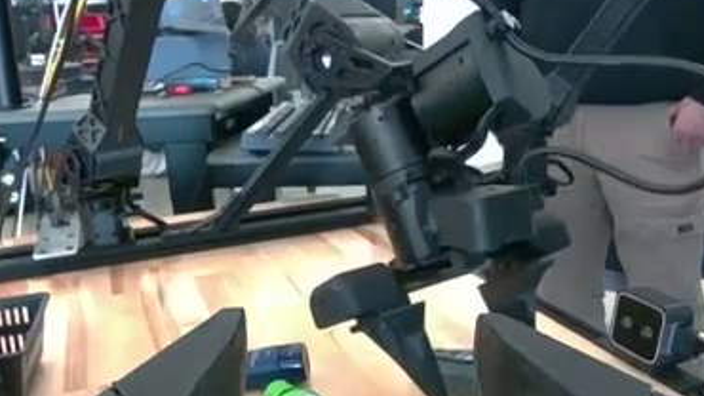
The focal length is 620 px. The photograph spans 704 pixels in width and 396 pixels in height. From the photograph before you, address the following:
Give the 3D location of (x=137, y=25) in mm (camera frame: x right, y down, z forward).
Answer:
(-213, -171, 605)

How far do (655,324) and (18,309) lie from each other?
52.7cm

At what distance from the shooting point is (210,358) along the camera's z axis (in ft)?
0.269

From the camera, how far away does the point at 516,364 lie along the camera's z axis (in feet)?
0.296

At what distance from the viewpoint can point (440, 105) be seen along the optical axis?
37.6cm

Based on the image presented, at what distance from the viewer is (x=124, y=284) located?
0.655m

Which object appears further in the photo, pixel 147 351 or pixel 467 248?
pixel 147 351

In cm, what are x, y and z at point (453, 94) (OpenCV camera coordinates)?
(5.9, -6.0, 37.1)

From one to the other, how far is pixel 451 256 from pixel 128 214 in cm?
52.2

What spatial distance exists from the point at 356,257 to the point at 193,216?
26.2cm

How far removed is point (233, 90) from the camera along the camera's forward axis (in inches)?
49.64

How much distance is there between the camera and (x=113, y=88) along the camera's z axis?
63.8 centimetres

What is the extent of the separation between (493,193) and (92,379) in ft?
1.171

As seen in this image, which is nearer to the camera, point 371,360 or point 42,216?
point 371,360

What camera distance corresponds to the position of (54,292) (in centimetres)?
63.6

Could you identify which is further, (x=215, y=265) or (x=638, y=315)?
(x=215, y=265)

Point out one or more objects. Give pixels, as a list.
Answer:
- person (644, 90)

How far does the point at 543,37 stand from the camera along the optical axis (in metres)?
0.951
